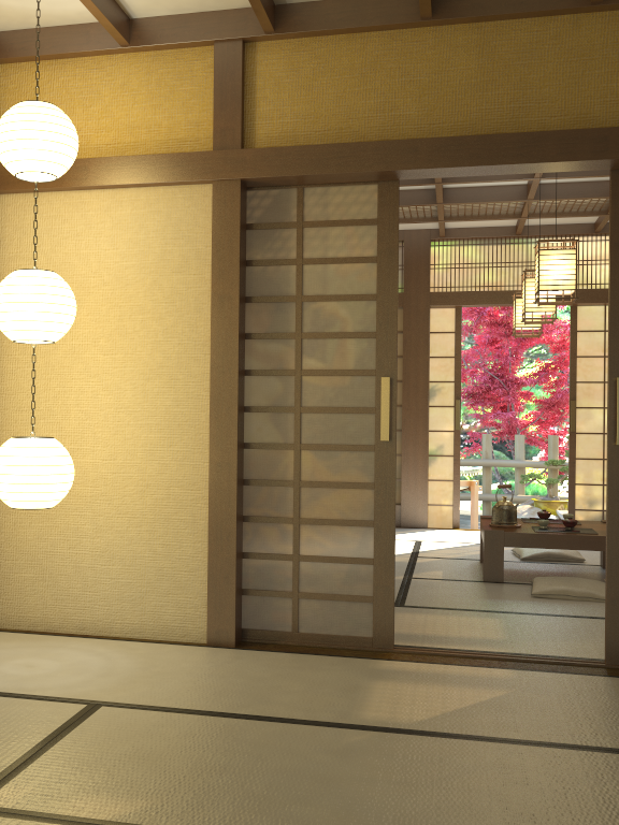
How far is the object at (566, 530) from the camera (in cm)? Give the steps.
Edge pixels: (530, 529), (596, 531)
Real span ≈ 44.7 cm
Span in the image = √((596 − 530)² + (531 − 529)²) = 66 px
Focal length ≈ 950 px
Depth = focal length × real span / span in the image = 950 × 44.7 / 66 = 643.4 cm
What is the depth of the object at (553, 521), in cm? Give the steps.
Edge pixels: (519, 520), (579, 523)
Real span ≈ 44.5 cm
Span in the image = √((579 − 519)² + (523 − 520)²) = 60 px
Depth = focal length × real span / span in the image = 950 × 44.5 / 60 = 704.6 cm
